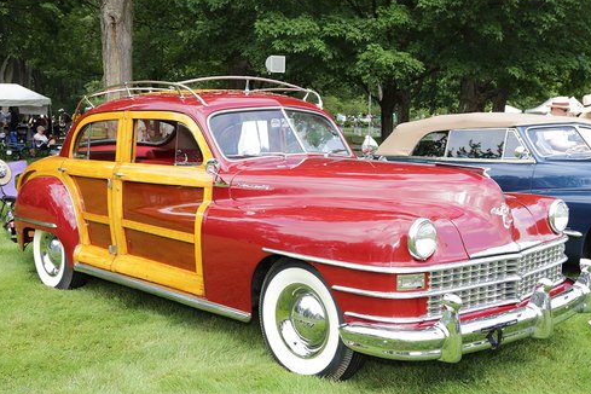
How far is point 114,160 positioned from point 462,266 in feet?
11.0

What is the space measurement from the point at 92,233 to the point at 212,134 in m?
1.71

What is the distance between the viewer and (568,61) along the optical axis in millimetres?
16292

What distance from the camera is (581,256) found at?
248 inches

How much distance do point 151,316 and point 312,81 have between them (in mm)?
14028

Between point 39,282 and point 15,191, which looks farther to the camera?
point 15,191

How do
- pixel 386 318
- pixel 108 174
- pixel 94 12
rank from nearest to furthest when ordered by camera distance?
pixel 386 318 → pixel 108 174 → pixel 94 12

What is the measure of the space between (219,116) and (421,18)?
1281 centimetres

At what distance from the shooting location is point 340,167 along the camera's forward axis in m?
4.69

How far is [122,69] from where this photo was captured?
13.3 metres

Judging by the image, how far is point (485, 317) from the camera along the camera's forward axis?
12.4 ft

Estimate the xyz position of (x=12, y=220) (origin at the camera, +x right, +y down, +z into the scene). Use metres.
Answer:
(-3.11, 0.26, 7.26)

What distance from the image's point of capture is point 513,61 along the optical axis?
1645 cm

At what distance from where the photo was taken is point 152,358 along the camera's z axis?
14.7 ft

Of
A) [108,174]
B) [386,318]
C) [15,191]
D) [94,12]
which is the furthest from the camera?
[94,12]

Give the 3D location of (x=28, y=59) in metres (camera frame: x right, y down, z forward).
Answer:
(-16.00, -8.21, 39.74)

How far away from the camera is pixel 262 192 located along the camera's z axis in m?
4.49

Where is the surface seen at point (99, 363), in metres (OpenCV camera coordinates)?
(-1.32, 1.12, 4.39)

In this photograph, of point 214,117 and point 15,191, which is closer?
point 214,117

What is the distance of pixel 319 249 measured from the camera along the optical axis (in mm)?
3768

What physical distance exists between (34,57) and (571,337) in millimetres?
34165

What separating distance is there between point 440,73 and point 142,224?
14.8 m

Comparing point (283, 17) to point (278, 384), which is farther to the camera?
point (283, 17)
